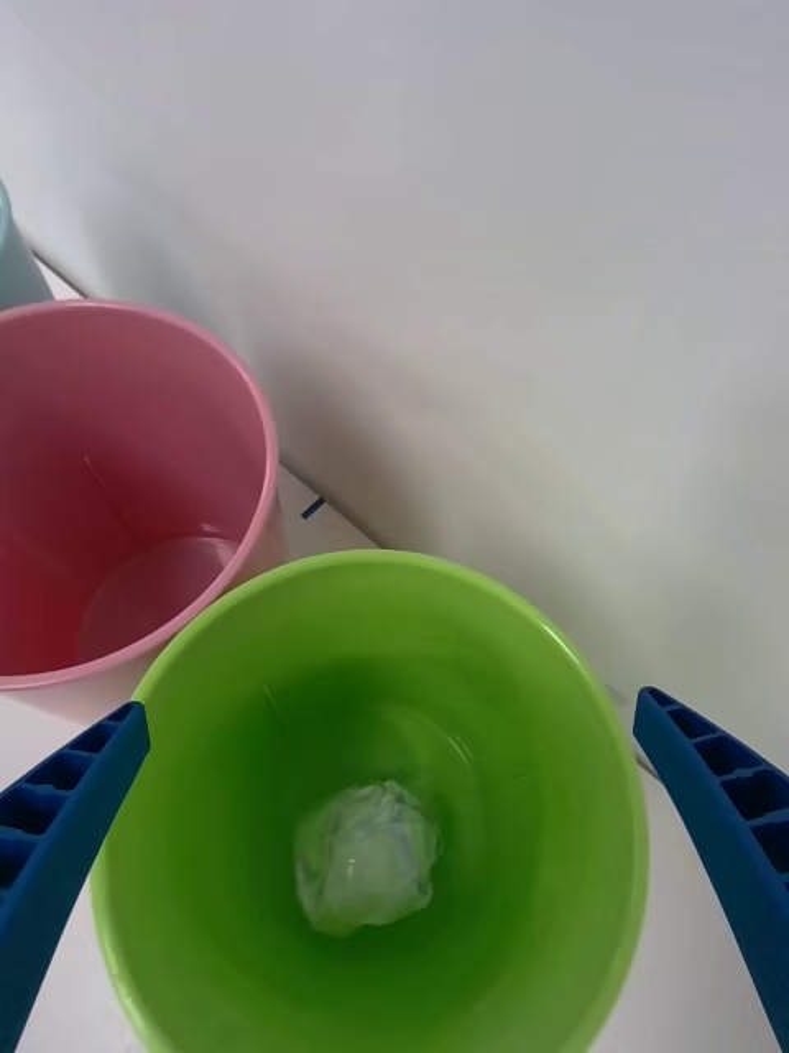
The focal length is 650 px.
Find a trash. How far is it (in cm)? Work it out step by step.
Pixel: (365, 856)
Endpoints: (295, 875), (438, 839)
Size in the image = √((438 − 295)² + (875 − 839)²) = 147 px
Physical size ≈ 7.7 cm
Distance = focal length × physical size ÷ size in the image = 650 × 7.7 ÷ 147 = 34.0 cm
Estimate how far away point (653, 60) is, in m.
0.165
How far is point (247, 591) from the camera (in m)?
0.221
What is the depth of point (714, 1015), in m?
0.359
